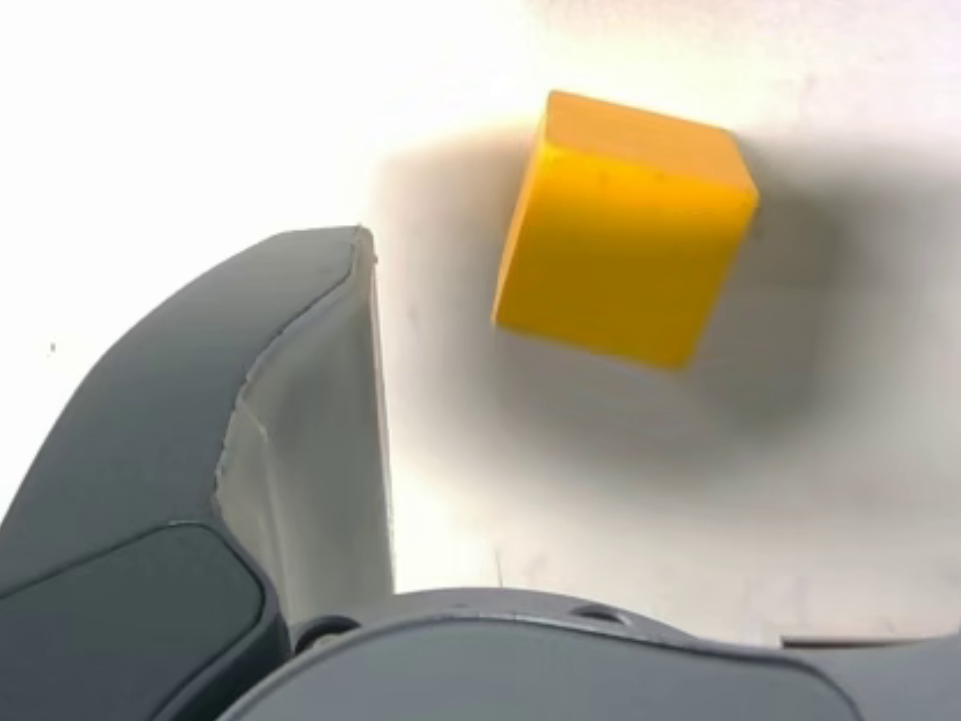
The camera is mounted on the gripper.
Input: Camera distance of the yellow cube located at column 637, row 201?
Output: About 16.3 centimetres from the camera.
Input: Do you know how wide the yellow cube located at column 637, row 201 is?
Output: Close to 4.0 centimetres.
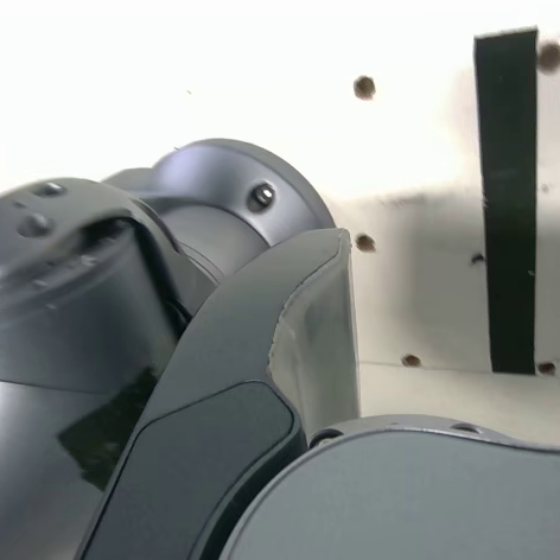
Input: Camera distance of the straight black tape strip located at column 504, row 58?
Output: About 15.6 centimetres from the camera.
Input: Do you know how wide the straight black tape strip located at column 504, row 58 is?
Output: Close to 1.9 centimetres.
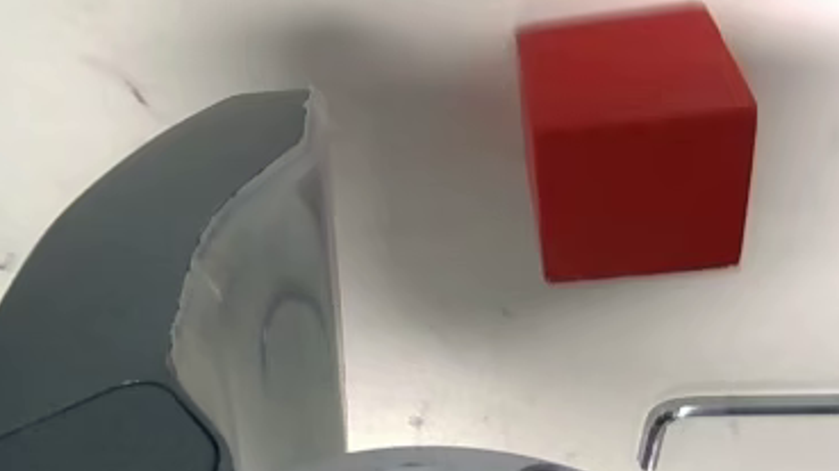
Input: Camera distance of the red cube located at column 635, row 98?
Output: About 16.3 centimetres from the camera.
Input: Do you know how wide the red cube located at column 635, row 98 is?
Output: Close to 4.0 centimetres.
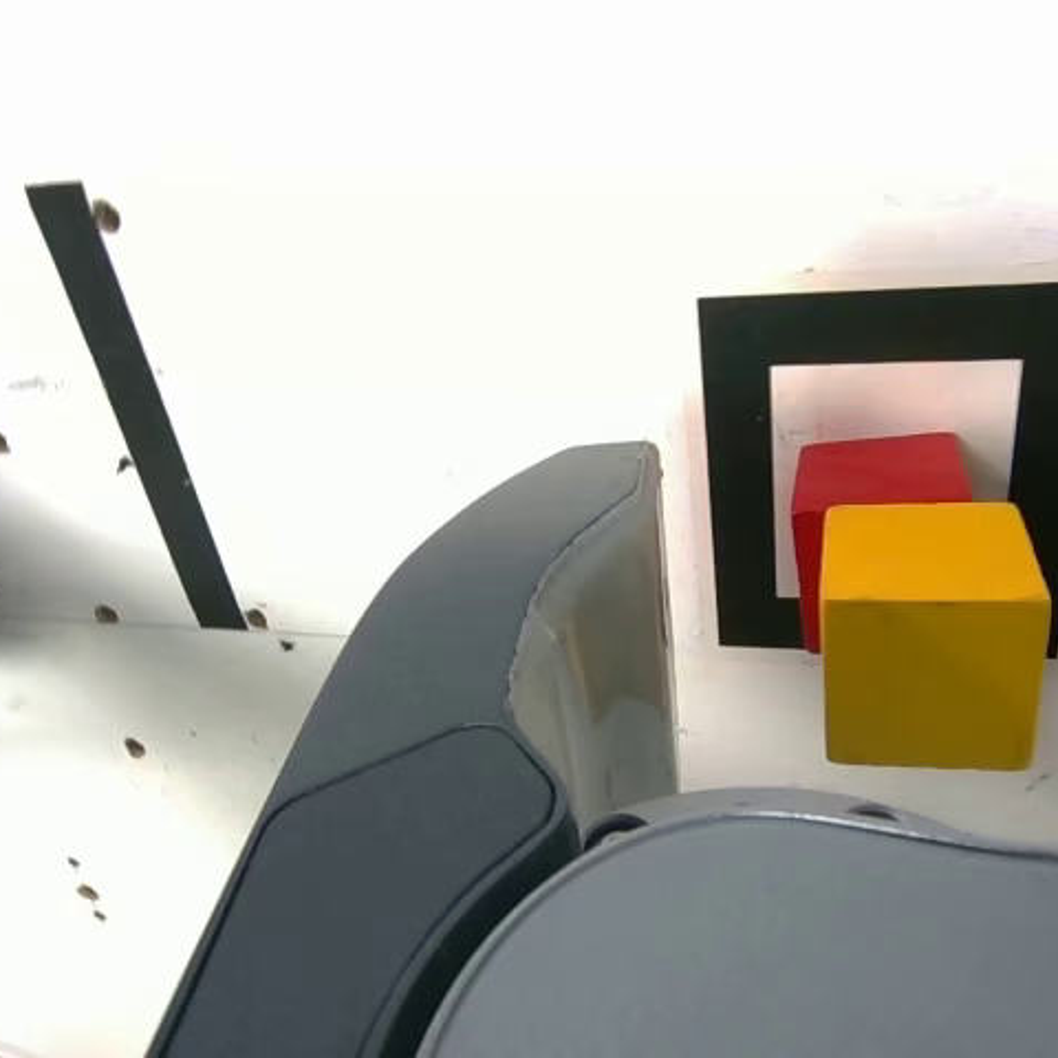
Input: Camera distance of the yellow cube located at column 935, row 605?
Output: About 15.8 centimetres from the camera.
